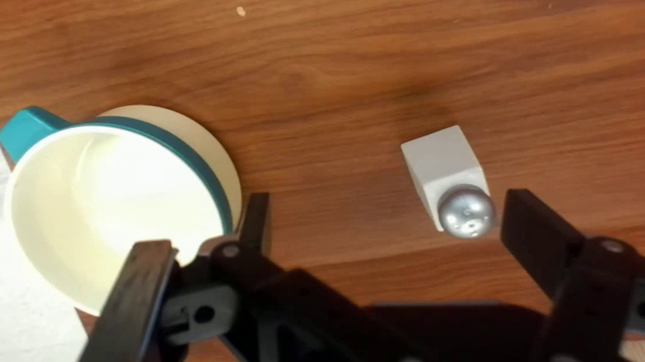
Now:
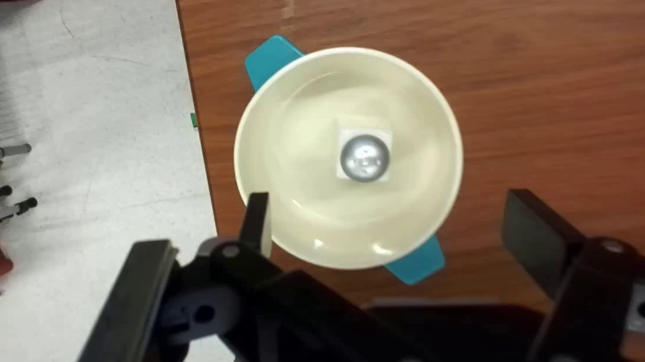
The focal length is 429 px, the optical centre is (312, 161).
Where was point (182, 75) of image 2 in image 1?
hidden
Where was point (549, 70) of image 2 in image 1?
[338, 109]
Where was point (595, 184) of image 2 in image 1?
[391, 213]
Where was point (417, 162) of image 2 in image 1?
hidden
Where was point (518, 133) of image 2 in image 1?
[316, 169]
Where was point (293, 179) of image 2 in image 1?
[106, 219]
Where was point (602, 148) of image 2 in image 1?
[394, 181]
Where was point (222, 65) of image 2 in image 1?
[15, 108]
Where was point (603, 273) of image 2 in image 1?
on the gripper
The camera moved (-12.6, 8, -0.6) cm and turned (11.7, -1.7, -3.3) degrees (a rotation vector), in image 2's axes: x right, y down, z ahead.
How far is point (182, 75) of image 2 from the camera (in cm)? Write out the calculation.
In image 1: hidden, so can't triangulate
Depth ≈ 106.1 cm
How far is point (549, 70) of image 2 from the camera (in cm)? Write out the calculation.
In image 1: (338, 109)
Lens distortion: small
Without the rotation = (338, 109) rotated by (-11.7, 1.7, 3.3) degrees = (351, 199)
Shift in x = 351 − 549 = -198 px
Pixels from centre = 351 − 312 = 39 px
Depth = (focal length × move right − pixels from centre × move ahead) / shift = (429 × (-12.6) − 39 × (-0.6)) / (-198) = (-5405.4 − (-23.4)) / (-198) = -5382 / (-198) = 27.2 cm
